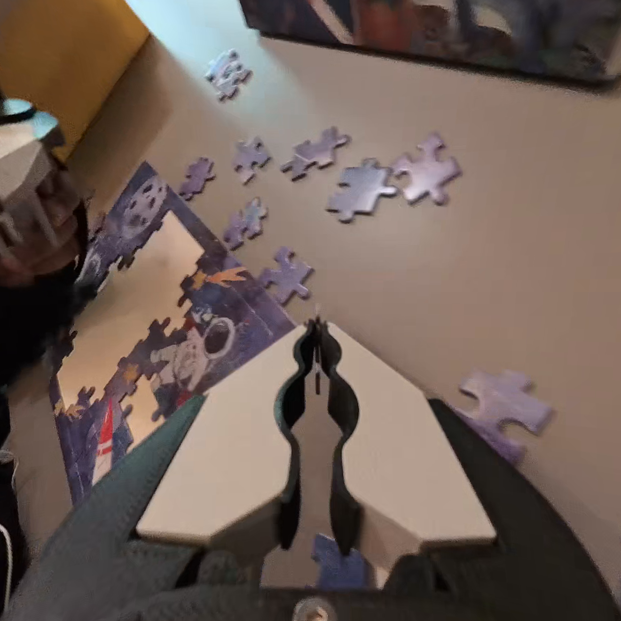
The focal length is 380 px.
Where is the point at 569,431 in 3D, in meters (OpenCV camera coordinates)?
(0.088, 0.042, 0.122)

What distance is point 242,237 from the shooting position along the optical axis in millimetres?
268

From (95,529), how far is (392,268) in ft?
0.523

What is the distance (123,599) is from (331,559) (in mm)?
122

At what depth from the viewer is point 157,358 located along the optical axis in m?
0.272

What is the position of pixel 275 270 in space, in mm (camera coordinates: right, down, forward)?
(-21, -21, 235)

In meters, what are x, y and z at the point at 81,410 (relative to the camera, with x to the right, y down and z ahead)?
(-0.189, 0.085, 0.307)

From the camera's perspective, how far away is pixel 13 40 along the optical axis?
0.451 meters

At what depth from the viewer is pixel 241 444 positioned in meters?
0.078

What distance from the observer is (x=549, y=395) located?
0.130 m

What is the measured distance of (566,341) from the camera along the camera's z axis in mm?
134

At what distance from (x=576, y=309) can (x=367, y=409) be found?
9.8 cm

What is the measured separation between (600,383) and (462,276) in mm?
66

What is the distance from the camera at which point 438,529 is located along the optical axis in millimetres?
60

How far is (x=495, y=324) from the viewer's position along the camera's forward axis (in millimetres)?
150

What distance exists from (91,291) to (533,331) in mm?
373

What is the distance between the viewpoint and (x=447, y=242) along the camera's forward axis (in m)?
0.177
